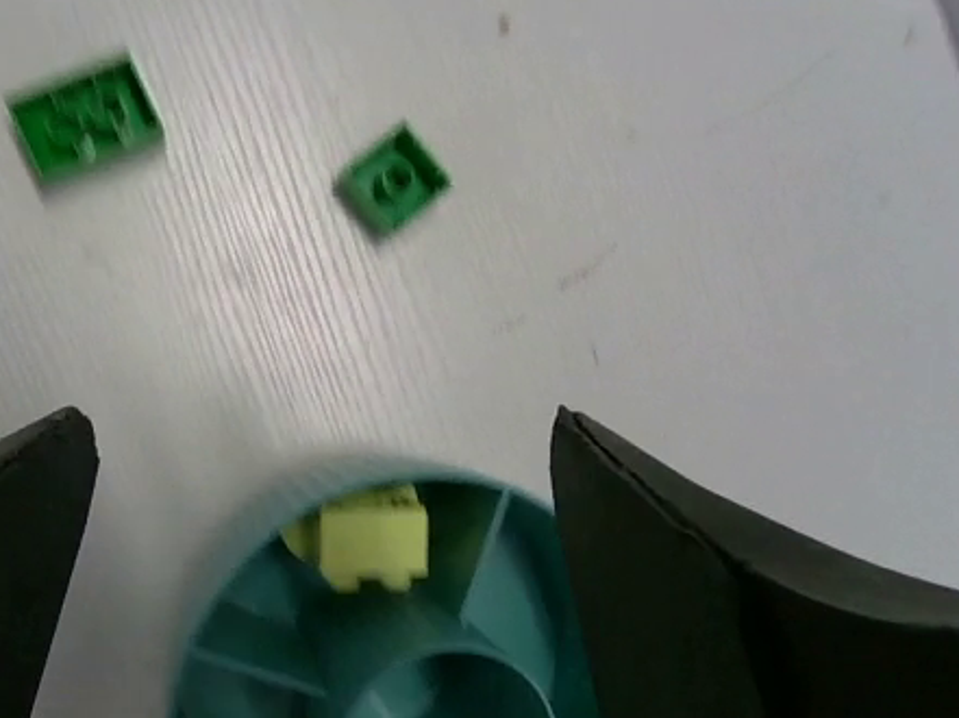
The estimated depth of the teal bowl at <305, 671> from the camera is 23.3cm.
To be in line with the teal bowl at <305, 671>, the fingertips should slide 0.8cm left.
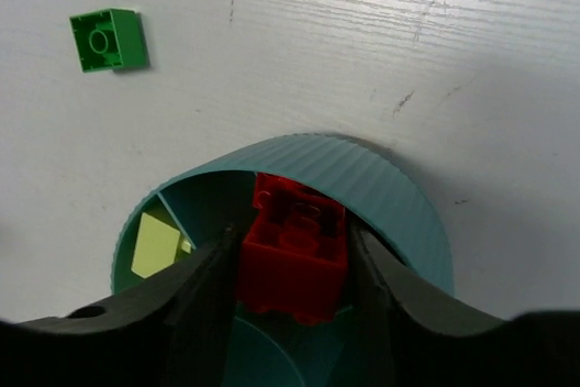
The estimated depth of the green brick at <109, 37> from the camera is 24.5cm.
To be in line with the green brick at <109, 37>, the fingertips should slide 11.2cm left.
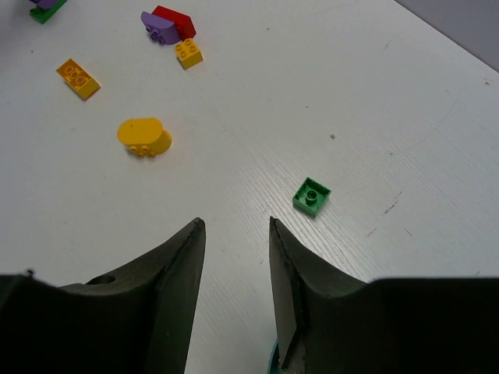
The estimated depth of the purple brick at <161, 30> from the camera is 45.5cm.
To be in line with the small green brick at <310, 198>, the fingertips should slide 7.6cm right.
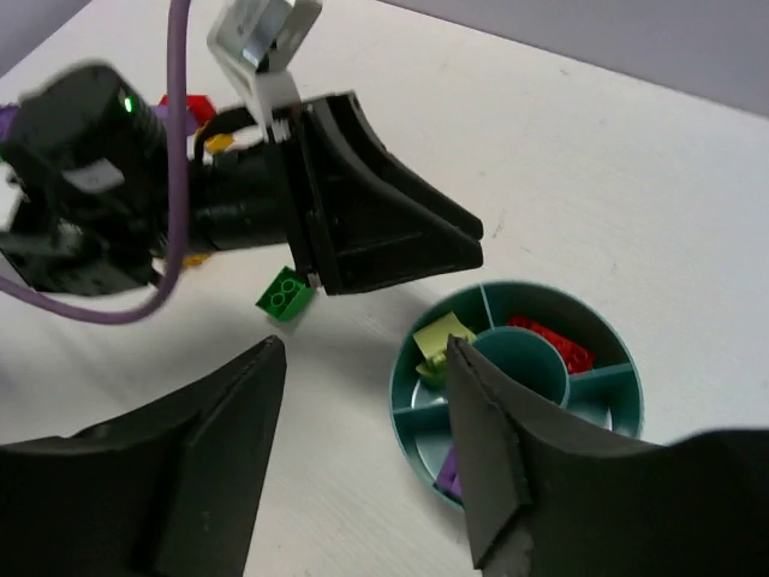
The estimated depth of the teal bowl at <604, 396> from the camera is 31.7cm.
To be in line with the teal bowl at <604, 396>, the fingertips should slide 15.5cm right.
